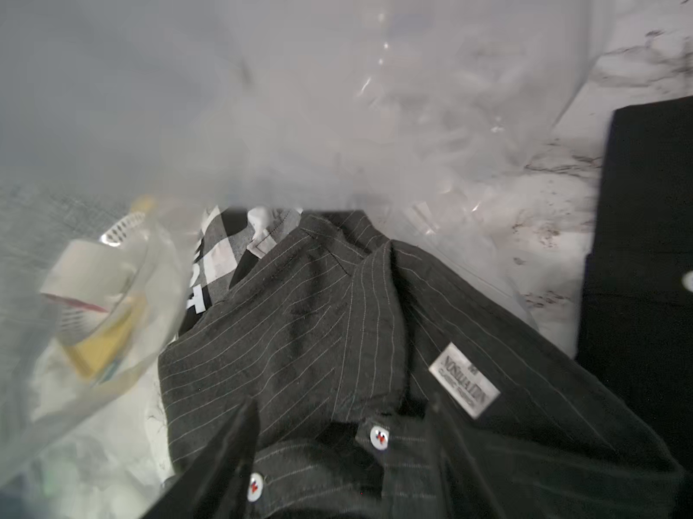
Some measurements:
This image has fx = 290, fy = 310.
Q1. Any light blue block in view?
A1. no

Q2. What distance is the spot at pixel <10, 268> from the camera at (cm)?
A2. 50 centimeters

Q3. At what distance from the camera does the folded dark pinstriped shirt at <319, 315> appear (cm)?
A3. 23 centimeters

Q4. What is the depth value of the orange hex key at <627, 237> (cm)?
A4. no orange hex key in this image

